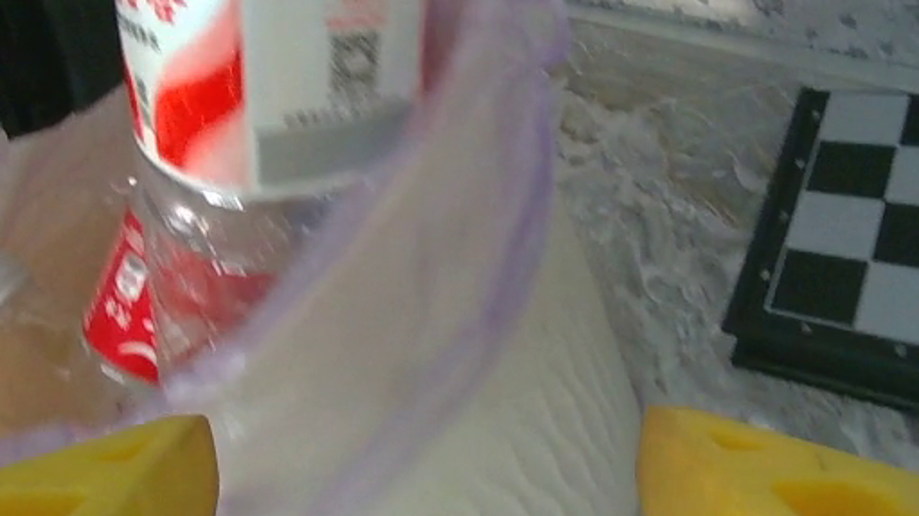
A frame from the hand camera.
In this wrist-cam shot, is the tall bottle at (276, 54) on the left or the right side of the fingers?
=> It's left for the tall bottle at (276, 54).
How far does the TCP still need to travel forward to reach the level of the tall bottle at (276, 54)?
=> 5.6 centimeters in the pointing direction.
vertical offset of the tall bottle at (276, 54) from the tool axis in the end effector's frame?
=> The gripper should go 3.8 centimeters up.
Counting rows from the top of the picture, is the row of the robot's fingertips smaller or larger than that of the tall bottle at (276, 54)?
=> The row number is larger for the robot's fingertips.
